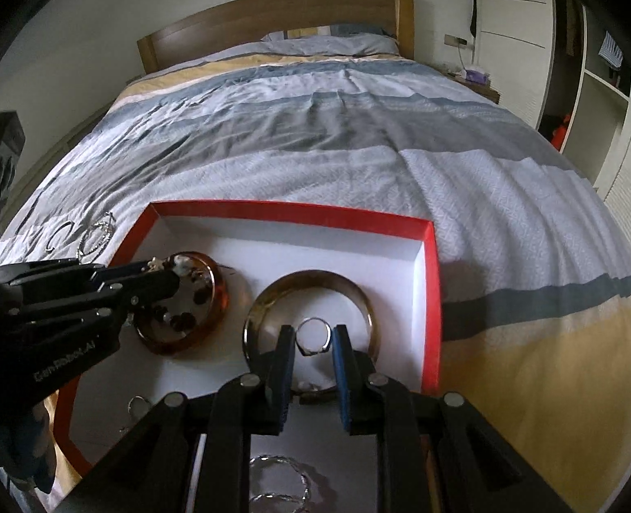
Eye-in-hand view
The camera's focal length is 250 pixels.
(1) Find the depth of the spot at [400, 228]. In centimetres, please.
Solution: 13.6
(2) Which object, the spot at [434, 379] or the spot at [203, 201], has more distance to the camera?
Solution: spot at [203, 201]
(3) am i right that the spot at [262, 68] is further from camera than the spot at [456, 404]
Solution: yep
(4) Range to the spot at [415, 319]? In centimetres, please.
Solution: 12.8
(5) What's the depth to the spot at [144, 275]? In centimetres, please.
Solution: 12.2
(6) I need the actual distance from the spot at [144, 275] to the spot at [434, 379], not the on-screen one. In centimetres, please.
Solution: 15.7
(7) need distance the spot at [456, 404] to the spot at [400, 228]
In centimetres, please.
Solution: 9.9
